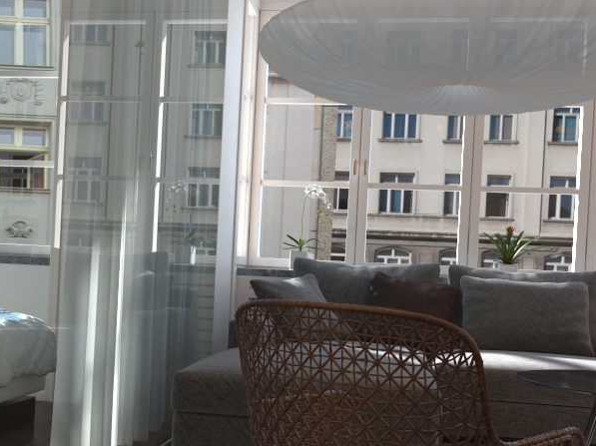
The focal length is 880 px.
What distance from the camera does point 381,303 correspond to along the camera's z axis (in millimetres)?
4783

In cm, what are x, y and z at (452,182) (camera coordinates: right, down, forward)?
(1028, -268, 6038)

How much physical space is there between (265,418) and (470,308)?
2838 mm

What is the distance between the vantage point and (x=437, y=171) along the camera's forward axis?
6088cm

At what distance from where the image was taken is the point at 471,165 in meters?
5.59

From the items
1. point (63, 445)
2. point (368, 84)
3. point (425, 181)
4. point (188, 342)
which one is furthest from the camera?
point (425, 181)

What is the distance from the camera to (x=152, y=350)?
358 cm

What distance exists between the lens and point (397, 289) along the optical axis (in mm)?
4816

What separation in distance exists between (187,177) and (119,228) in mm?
995

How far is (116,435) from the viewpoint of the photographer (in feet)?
10.3

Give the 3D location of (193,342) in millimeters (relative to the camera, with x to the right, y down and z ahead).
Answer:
(-517, 590, 4300)

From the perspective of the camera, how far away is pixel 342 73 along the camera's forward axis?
307 centimetres

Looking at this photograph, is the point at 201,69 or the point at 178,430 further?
the point at 201,69

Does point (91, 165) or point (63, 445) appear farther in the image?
point (91, 165)

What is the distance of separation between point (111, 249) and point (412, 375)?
152cm

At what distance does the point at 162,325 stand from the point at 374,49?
1543mm

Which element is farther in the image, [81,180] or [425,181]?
[425,181]

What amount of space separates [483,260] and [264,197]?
16108 mm

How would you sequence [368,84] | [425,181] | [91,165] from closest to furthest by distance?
1. [91,165]
2. [368,84]
3. [425,181]

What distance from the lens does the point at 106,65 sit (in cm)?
293

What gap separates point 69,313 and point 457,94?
168 cm

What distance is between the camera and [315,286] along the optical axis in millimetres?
4869

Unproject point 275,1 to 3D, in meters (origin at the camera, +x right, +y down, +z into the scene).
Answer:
(-0.15, -1.42, 5.80)
